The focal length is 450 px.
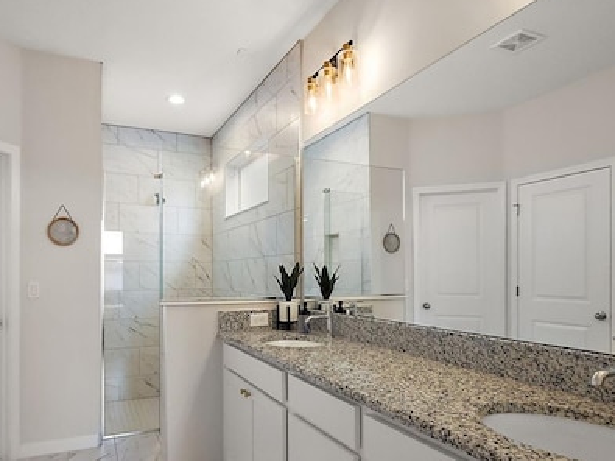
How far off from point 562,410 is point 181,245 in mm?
2237

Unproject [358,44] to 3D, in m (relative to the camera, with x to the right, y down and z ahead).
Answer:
(0.26, -0.94, 2.41)

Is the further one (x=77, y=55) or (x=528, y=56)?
(x=77, y=55)

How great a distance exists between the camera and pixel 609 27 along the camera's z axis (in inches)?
49.6

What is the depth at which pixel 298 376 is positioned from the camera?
60.8 inches

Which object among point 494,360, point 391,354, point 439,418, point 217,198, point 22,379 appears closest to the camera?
point 439,418

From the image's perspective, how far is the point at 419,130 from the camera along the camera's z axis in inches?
75.4

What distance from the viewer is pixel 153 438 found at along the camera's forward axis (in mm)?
3044

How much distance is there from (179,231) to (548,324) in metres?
2.45

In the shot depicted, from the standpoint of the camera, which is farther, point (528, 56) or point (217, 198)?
point (217, 198)

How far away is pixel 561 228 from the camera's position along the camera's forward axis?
1.29 metres

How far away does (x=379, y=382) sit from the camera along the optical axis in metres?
1.31

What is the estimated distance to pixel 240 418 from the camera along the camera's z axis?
206 centimetres

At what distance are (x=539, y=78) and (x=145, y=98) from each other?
321 cm

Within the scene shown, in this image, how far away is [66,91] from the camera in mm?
3077

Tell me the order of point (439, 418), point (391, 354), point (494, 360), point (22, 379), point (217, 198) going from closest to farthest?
1. point (439, 418)
2. point (494, 360)
3. point (391, 354)
4. point (22, 379)
5. point (217, 198)

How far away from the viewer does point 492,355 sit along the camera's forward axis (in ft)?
4.77

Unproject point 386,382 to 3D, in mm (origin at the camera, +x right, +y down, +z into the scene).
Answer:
(236, 457, 1316)

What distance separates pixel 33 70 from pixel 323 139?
199 cm

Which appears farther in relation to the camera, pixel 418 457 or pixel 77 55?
pixel 77 55

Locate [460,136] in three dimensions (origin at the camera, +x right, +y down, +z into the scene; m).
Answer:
(0.55, -0.33, 1.69)

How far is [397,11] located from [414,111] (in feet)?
1.66

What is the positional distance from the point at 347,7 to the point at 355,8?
83 millimetres
